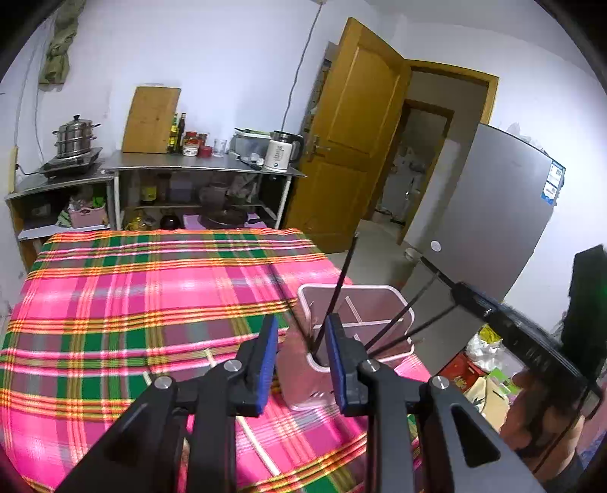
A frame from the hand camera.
The pale pink utensil holder at <386, 300> and the fridge at <492, 228> sit about 866 millimetres from each other.
The estimated depth of the fridge at <492, 228> from the camera is 754 millimetres.
Checking the pale pink utensil holder at <386, 300> against point <236, 241>, the one with less depth is the pale pink utensil holder at <386, 300>.
The z-distance from the camera to point <212, 257> is 486 millimetres.
